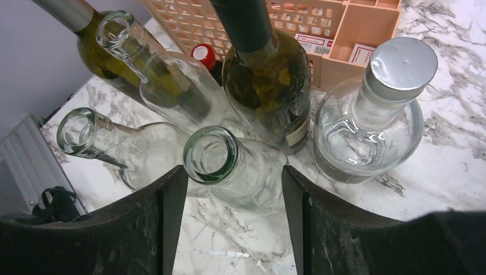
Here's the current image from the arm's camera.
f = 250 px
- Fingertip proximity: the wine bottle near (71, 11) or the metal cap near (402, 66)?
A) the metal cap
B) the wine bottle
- A)
